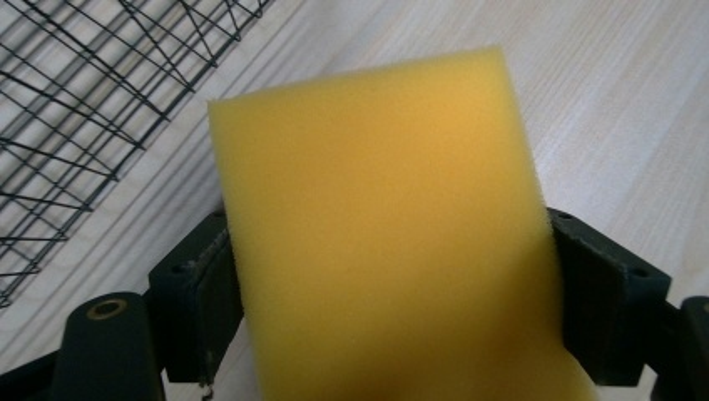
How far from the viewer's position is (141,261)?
12.6cm

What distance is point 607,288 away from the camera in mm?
69

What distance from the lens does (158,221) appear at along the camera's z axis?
128mm

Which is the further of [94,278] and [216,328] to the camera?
[94,278]

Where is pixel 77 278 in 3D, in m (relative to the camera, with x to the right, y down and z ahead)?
(-0.095, 0.027, 0.124)

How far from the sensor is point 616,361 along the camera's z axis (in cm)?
6.9

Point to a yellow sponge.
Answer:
(377,233)

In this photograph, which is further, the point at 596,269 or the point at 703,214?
the point at 703,214

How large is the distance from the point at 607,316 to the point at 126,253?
0.14 metres

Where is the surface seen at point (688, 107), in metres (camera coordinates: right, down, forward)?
(0.138, -0.039, 0.150)

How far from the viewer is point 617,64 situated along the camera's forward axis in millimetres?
149

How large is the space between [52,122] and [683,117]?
244 millimetres

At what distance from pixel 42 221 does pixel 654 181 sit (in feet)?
0.76

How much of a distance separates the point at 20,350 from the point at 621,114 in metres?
0.24

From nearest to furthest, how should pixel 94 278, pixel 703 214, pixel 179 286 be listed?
pixel 179 286, pixel 94 278, pixel 703 214

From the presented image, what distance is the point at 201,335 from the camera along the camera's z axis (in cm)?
6.7

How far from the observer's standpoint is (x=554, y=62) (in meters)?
0.15

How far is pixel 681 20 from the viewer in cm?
15.4
